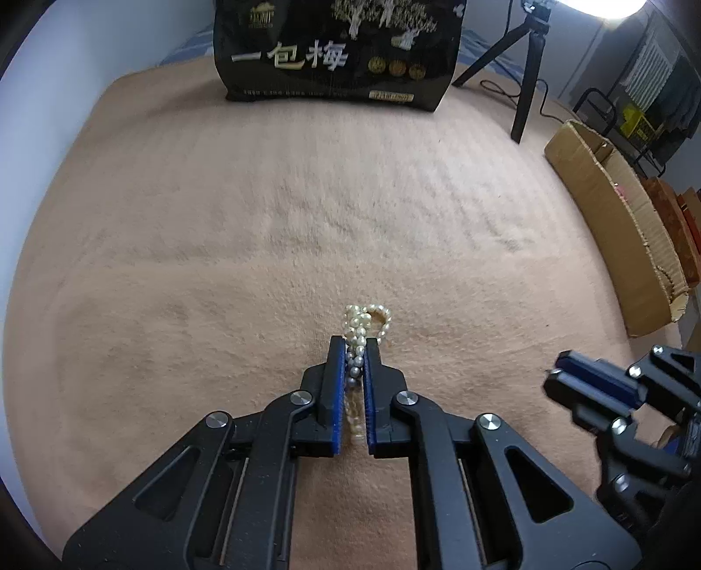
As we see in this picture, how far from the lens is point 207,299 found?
13.6 cm

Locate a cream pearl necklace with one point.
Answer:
(366, 322)

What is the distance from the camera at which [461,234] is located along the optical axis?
17.6 cm

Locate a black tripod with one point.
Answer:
(526,75)

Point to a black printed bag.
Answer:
(338, 48)

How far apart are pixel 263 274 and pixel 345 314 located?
2.00 inches

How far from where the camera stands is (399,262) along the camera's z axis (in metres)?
0.161

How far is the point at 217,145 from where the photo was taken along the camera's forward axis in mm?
186

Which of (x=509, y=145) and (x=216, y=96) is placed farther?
(x=509, y=145)

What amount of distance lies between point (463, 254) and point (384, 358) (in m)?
0.088

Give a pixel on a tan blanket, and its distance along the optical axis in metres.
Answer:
[263,219], 0.161 metres

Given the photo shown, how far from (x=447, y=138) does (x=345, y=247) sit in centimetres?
16.4

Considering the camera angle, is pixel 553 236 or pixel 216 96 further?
pixel 216 96

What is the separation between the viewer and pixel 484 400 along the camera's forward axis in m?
0.130

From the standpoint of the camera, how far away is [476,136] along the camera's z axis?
9.38 inches

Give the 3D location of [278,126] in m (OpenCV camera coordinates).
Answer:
(-0.063, -0.131, 0.203)

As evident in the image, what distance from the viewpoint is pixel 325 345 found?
136 millimetres

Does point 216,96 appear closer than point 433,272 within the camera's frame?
No

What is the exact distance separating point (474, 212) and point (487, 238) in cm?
2.3

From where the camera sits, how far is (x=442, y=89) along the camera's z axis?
21.7 centimetres

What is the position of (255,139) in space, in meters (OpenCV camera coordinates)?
(-0.079, -0.113, 0.193)
